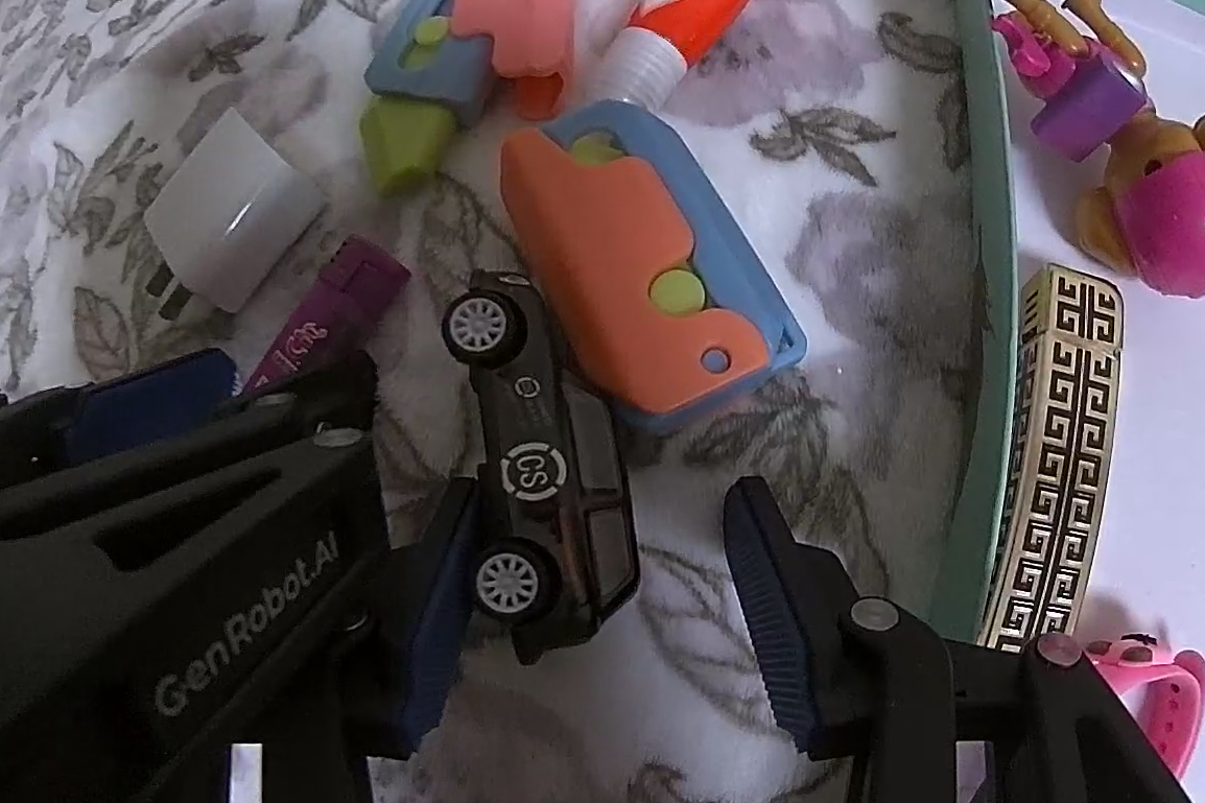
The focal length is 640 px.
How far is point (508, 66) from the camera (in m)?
0.145
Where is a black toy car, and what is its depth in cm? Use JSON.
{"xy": [558, 562], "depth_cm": 9.8}
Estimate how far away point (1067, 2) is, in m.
0.108
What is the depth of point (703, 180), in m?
0.133
